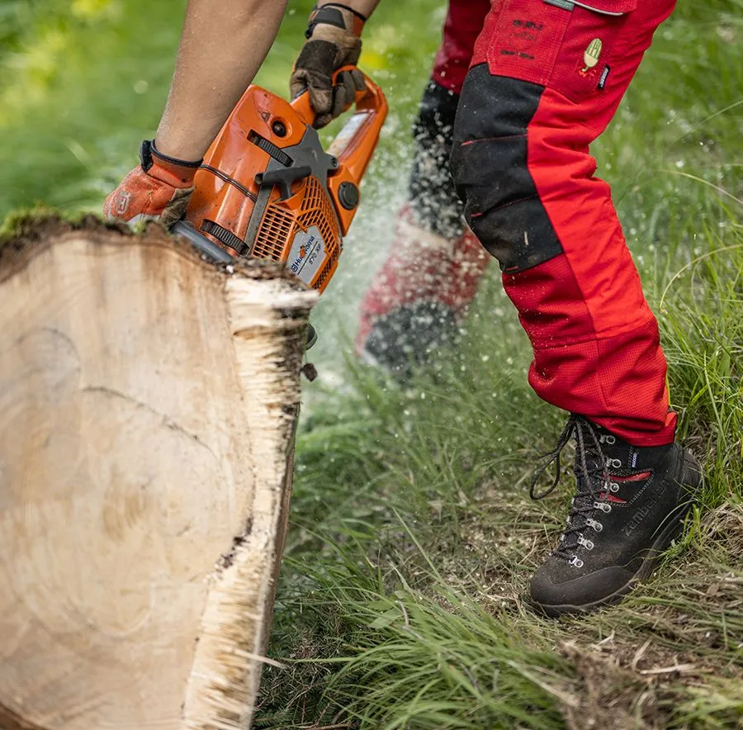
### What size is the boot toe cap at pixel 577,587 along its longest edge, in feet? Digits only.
0.5

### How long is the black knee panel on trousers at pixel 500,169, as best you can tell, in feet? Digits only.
0.9

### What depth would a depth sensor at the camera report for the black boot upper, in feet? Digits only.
6.1

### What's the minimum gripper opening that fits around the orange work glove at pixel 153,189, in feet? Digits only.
0.4

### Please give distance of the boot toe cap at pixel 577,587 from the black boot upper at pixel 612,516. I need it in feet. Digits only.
0.4

